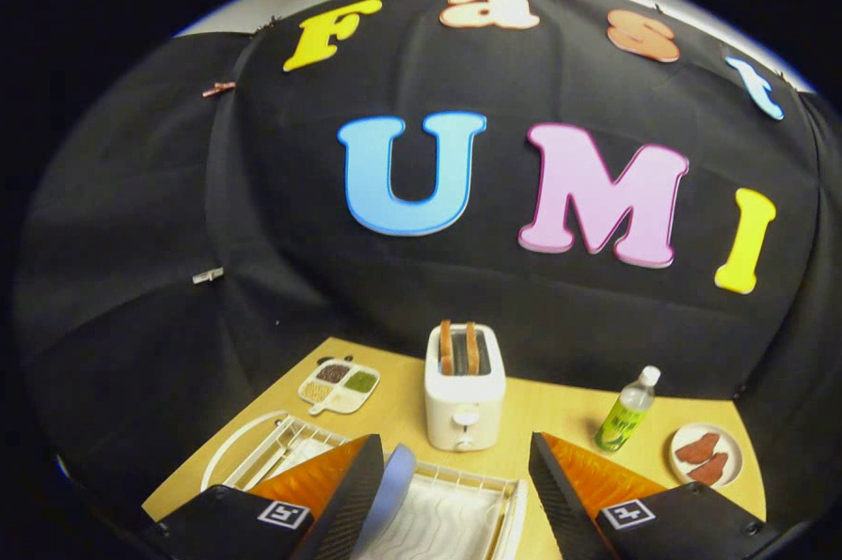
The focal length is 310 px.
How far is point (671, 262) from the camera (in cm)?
55.5
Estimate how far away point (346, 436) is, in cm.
48.3
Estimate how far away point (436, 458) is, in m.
0.462
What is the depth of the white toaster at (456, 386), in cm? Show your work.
Actual size ≈ 11.6 cm
Edge pixels: (424, 386), (505, 386)
Size in the image = 505 - 424 = 81 px
Distance from the camera = focal length · actual size / size in the image = 310 · 11.6 / 81 = 44.4 cm
